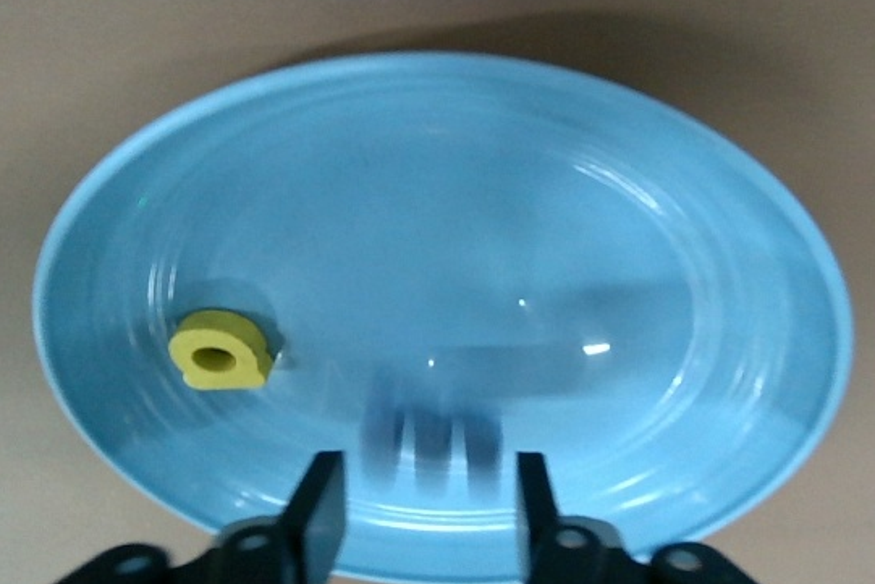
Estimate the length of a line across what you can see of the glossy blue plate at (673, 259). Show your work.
Physical span ≈ 18.3 cm
Edge pixels: (34, 283), (850, 357)
Apparent span = √((850 − 34)² + (357 − 283)²) = 819 px
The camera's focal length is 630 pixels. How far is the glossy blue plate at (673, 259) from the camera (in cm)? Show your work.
Depth = focal length × physical span / apparent span = 630 × 18.3 / 819 = 14.1 cm
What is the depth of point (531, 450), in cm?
20.0
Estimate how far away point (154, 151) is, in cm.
11.8
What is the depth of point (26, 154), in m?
0.14
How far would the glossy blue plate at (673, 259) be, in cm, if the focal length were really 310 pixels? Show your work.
Depth = focal length × physical span / apparent span = 310 × 18.3 / 819 = 6.9 cm
